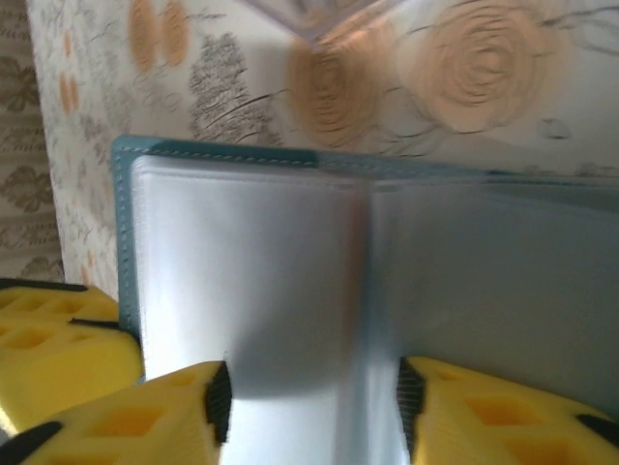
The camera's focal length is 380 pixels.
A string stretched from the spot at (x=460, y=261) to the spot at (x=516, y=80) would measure 37 mm.
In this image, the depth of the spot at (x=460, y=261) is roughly 80 mm.
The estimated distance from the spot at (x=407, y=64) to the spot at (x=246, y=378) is 91 mm.
